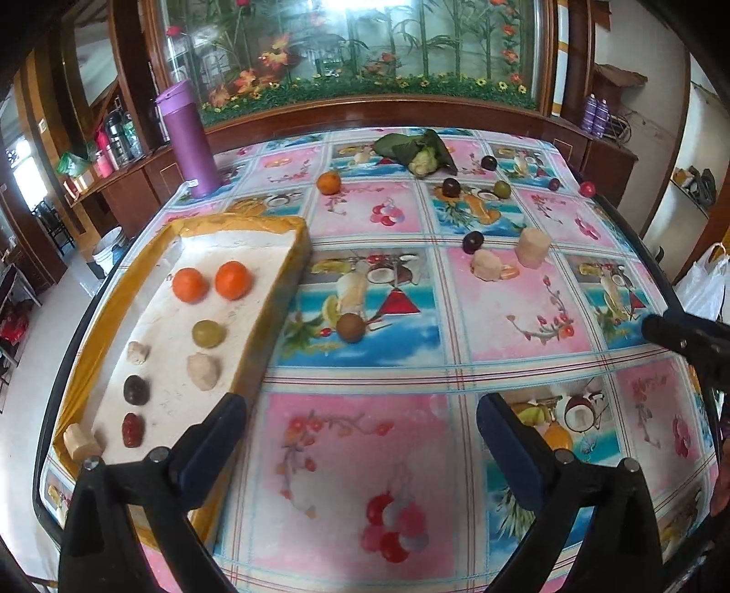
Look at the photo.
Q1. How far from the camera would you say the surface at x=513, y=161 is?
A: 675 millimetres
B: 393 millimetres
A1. B

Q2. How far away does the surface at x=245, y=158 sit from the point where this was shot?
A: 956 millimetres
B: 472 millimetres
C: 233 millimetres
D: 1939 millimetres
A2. B

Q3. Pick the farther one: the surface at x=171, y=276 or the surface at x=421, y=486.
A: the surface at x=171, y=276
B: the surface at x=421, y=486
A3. A

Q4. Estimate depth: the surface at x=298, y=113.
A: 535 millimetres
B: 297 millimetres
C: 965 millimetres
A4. C

